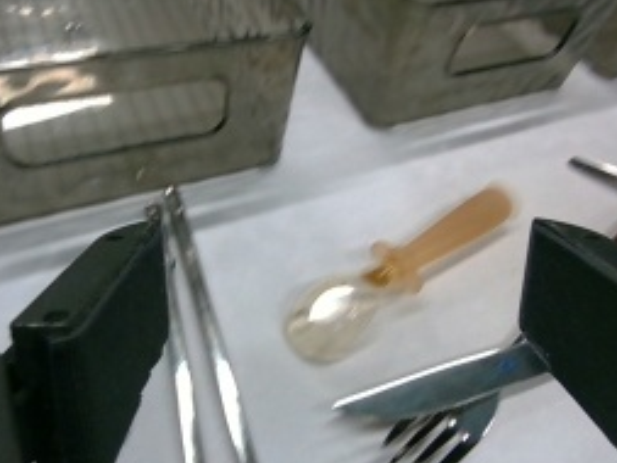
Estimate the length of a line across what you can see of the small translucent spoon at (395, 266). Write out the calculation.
Physical span ≈ 2.5 cm
Edge pixels: (376, 244), (416, 290)
Span in pixels = √((416 - 376)² + (290 - 244)²) = 61 px
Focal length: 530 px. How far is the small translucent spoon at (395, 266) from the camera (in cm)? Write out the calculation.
Depth = focal length · physical span / span in pixels = 530 · 2.5 / 61 = 21.7 cm
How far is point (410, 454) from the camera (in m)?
0.184
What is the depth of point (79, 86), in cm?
17.9
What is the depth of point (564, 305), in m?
0.086
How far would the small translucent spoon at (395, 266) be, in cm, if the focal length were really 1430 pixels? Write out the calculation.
Depth = focal length · physical span / span in pixels = 1430 · 2.5 / 61 = 58.6 cm
